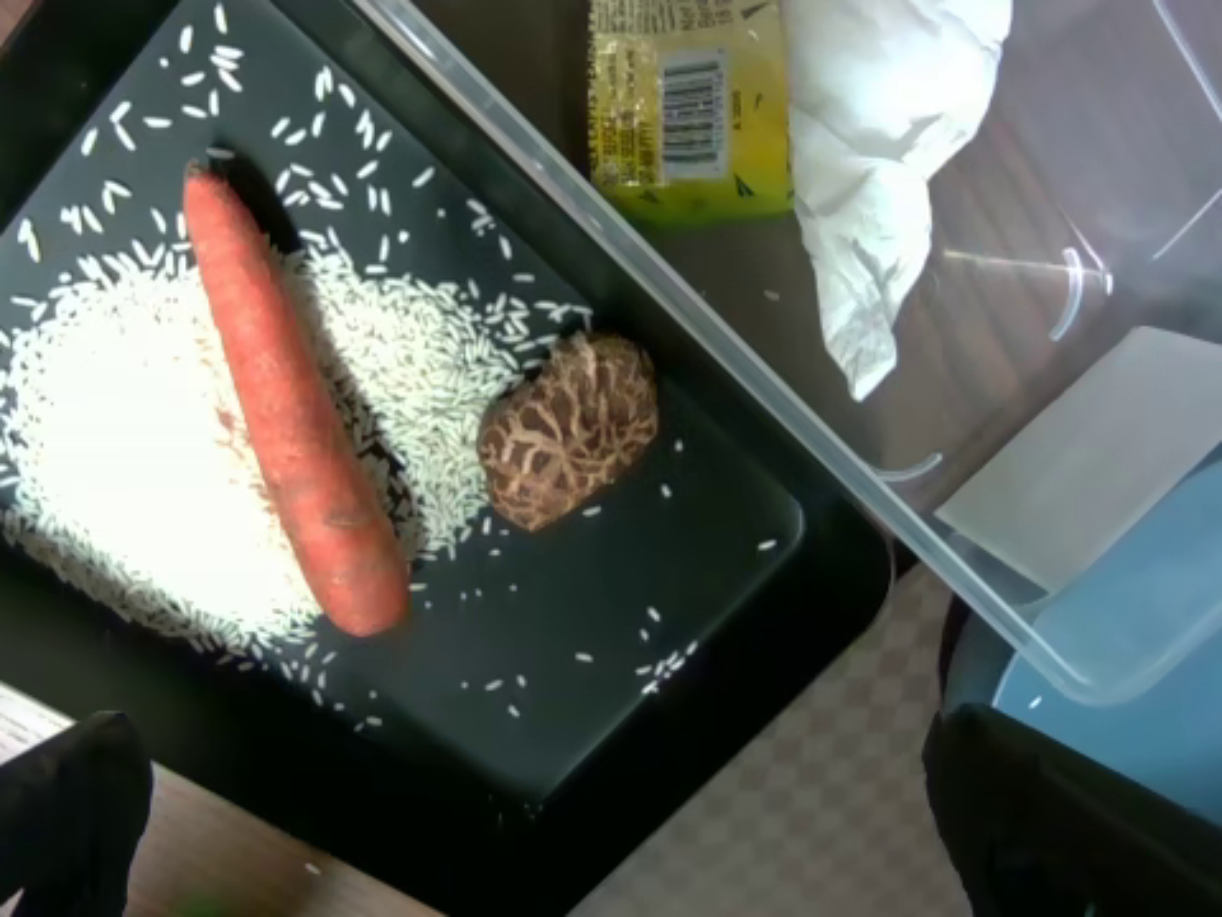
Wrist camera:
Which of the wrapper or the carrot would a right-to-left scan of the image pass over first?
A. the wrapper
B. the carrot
A. the wrapper
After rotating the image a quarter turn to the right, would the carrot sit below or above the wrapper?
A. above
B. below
A. above
